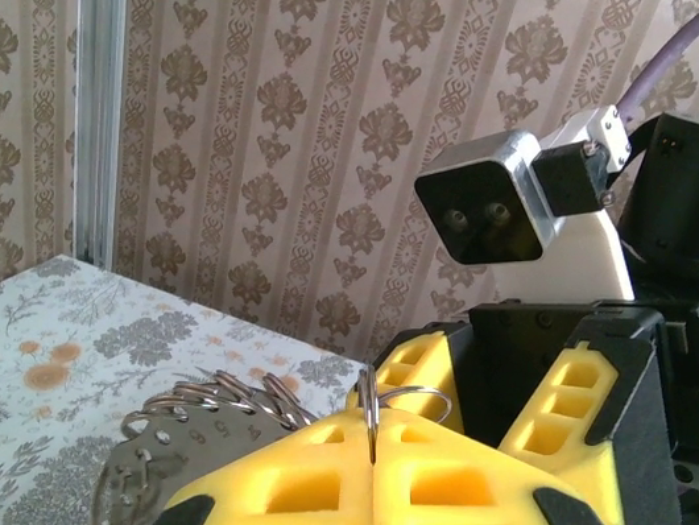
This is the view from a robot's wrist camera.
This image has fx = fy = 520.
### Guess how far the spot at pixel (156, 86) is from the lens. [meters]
It's about 0.697 meters away.

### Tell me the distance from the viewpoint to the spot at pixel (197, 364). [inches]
I'd estimate 24.3 inches.

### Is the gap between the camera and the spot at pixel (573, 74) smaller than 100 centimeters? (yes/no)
yes

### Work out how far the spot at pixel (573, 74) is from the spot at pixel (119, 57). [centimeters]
Roughly 58.1 centimeters.

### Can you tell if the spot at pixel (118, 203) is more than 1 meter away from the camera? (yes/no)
no

